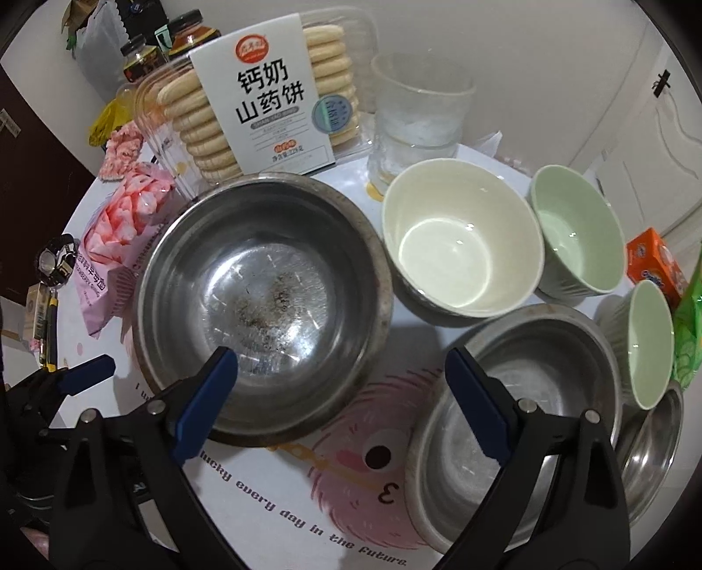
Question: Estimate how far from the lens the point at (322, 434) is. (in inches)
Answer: 6.6 inches

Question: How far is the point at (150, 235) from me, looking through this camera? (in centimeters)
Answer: 18.2 centimeters

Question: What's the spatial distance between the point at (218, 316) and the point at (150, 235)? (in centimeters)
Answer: 9.1 centimeters

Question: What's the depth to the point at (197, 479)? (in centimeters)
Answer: 15.3 centimeters

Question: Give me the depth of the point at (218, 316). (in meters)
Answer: 0.203 meters

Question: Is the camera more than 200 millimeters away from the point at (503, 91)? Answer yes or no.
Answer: yes

